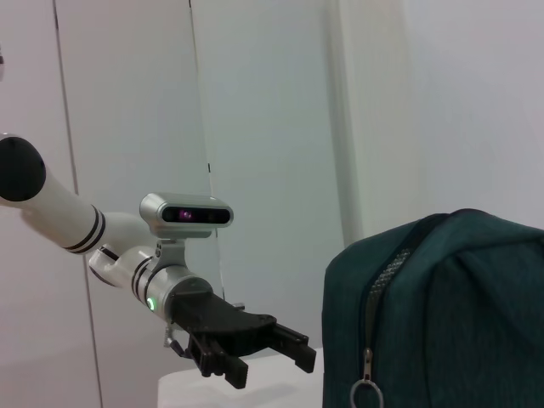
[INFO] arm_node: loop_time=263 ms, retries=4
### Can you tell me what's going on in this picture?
A white robot arm with a black gripper and a camera mounted on it reaches out near a dark teal zipped bag, in front of pale walls or panels.

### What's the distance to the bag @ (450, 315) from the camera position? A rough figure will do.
0.37m.

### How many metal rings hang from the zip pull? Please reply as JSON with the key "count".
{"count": 1}

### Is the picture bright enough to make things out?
Yes, the lighting is soft and even enough to see the main things clearly.

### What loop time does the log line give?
263 ms

